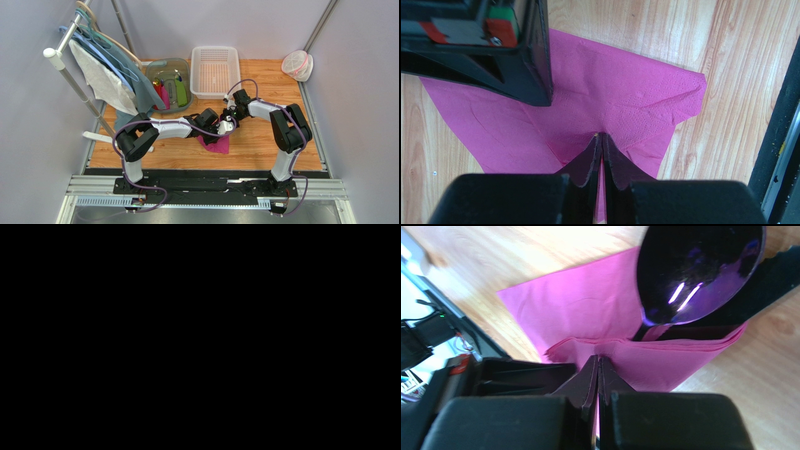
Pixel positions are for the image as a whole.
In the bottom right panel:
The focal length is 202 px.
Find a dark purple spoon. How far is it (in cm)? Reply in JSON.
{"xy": [698, 268], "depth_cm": 7.2}
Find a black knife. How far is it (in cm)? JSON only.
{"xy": [771, 272], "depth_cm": 6.4}
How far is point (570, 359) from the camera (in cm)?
18.2
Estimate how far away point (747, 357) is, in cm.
8.7
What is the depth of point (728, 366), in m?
0.094
